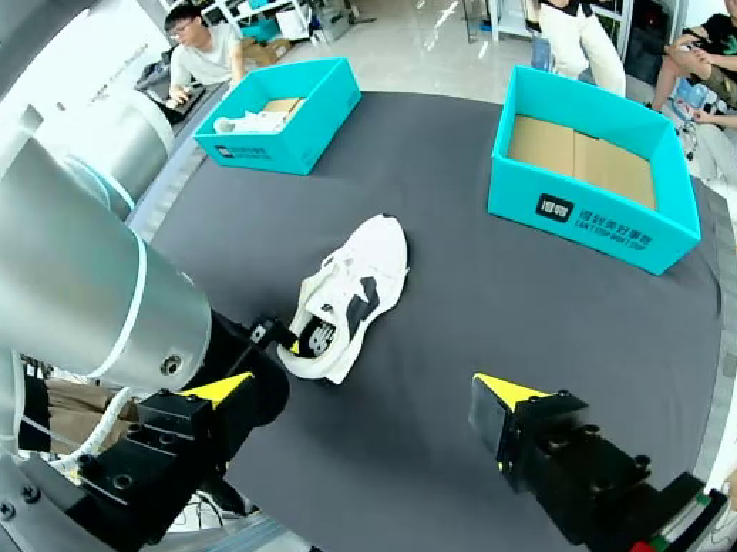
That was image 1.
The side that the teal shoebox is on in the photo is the right.
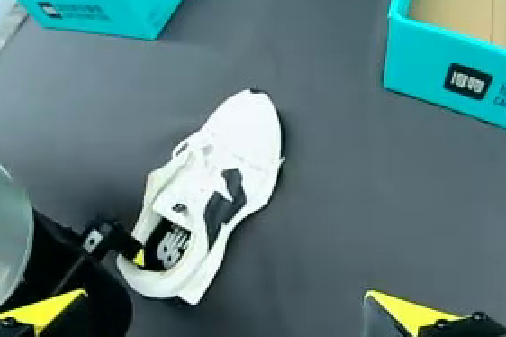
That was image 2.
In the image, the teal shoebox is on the right.
